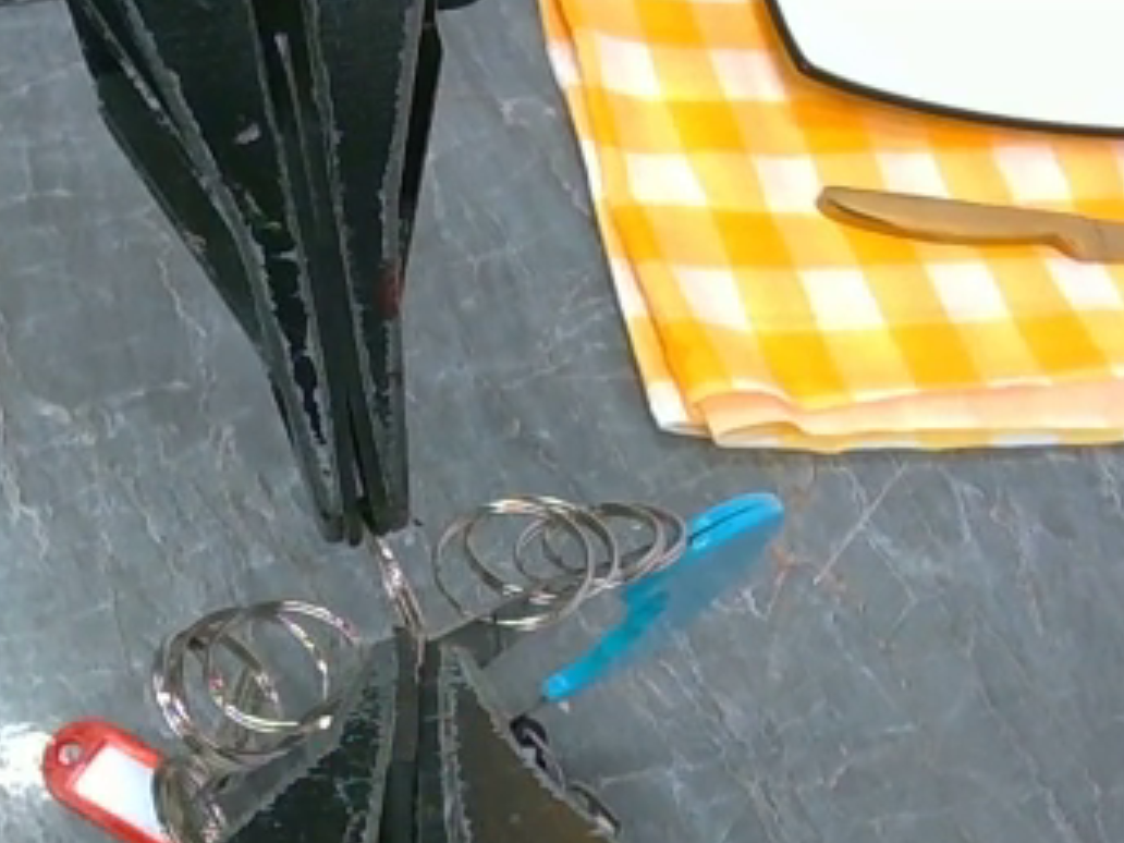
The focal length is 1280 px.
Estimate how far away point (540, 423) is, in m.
0.390
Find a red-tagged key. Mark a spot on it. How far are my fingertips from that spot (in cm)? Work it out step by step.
Where the fingertips would meet: at (422, 688), depth ≈ 14.9 cm
Red-tagged key: at (99, 769), depth ≈ 31.2 cm
Ahead = object depth - fingertip depth = 31.2 - 14.9 = 16.3 cm
Right of the fingertips ≈ -8.1 cm
Down from the fingertips ≈ 4.3 cm
Straight-line distance = sqrt(ahead^2 + right^2 + down^2) = sqrt(16.3^2 + (-8.1)^2 + 4.3^2) = 18.7 cm
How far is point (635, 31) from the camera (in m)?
0.468
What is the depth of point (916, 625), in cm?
38.6
